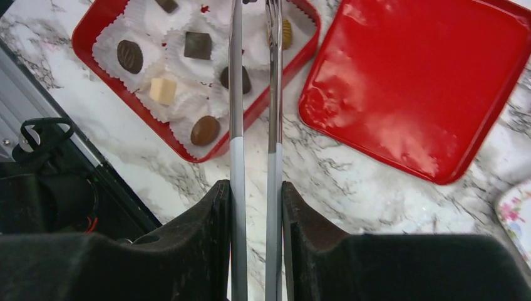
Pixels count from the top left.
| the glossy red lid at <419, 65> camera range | 27.6 centimeters |
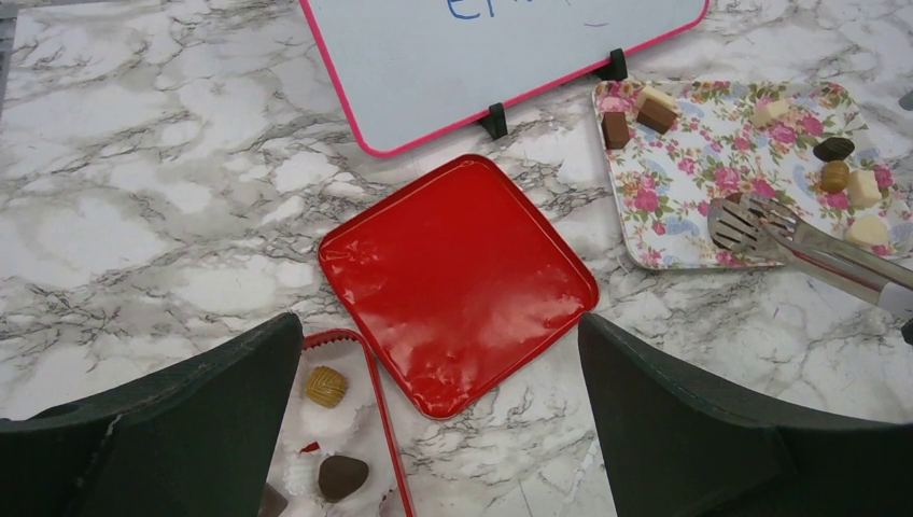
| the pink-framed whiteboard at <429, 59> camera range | 40.4 centimeters |
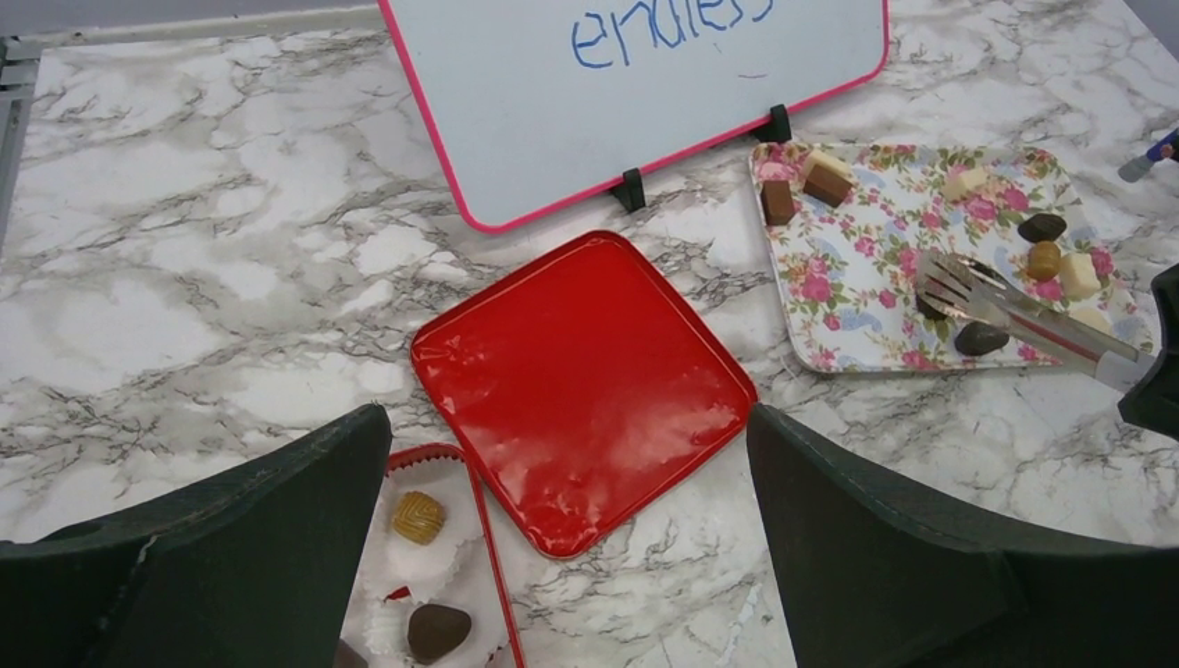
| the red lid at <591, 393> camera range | 41.3 centimeters |
